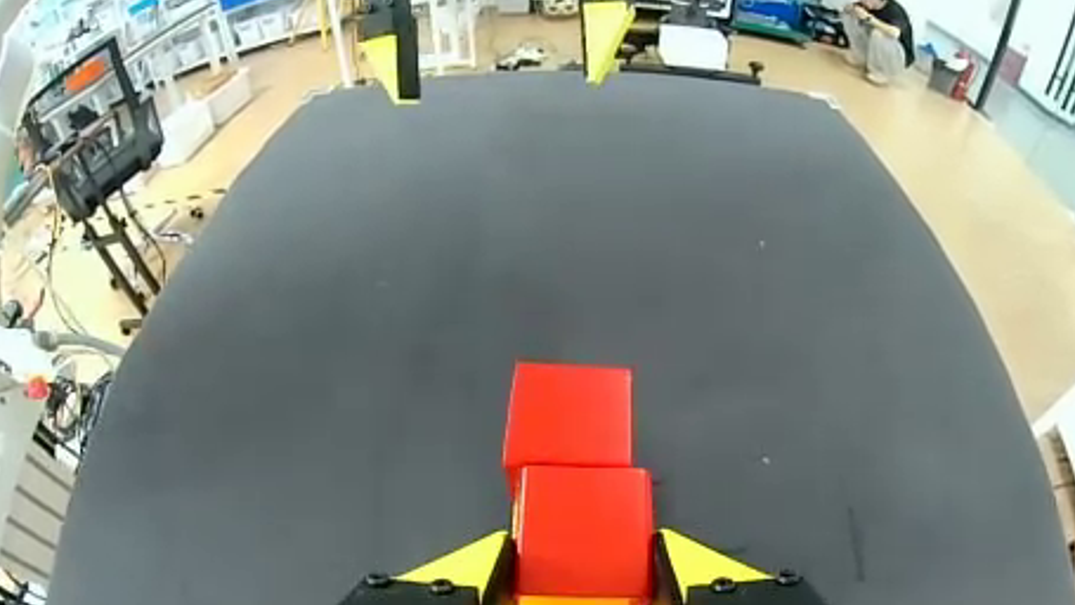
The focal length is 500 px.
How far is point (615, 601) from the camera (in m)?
0.094
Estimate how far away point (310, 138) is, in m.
0.432
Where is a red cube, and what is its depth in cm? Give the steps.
Pixel: (582, 525)
Opposite edges: (515, 532), (650, 536)
Size in pixels = sqrt((650 - 515)^2 + (536 - 532)^2) = 135 px
True size ≈ 2.8 cm
Depth = focal length * true size / size in pixels = 500 * 2.8 / 135 = 10.4 cm
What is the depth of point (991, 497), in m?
0.228
